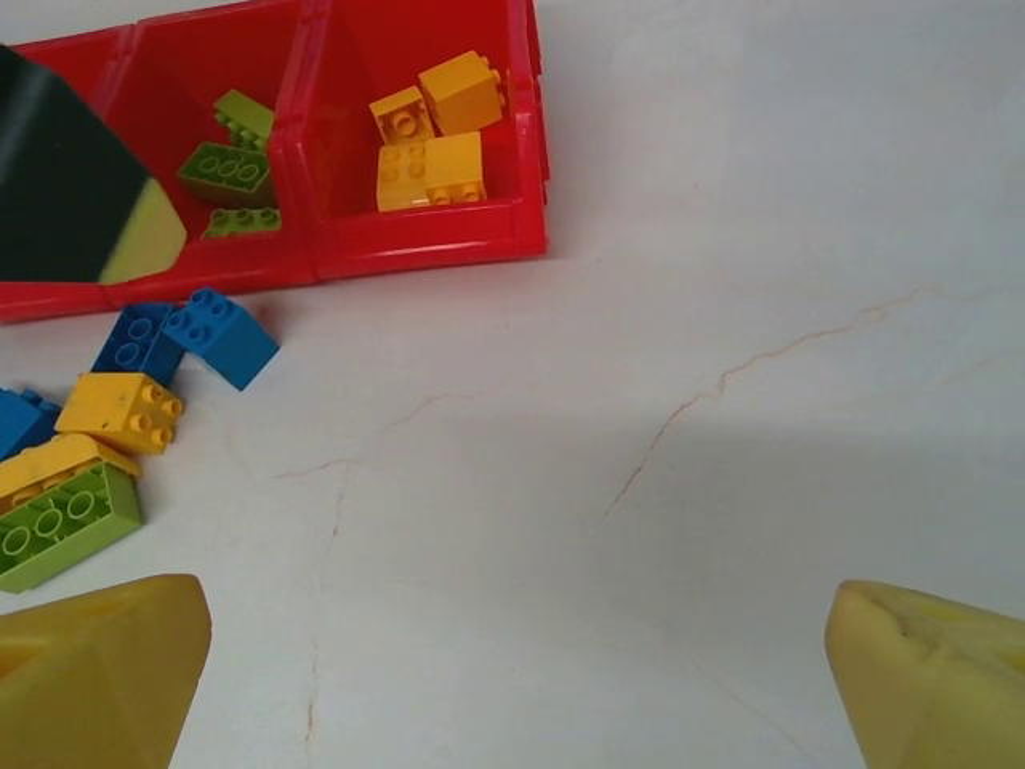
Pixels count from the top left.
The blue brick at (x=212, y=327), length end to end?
48 mm

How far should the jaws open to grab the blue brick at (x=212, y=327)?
32 mm

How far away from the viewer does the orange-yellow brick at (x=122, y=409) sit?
302 mm

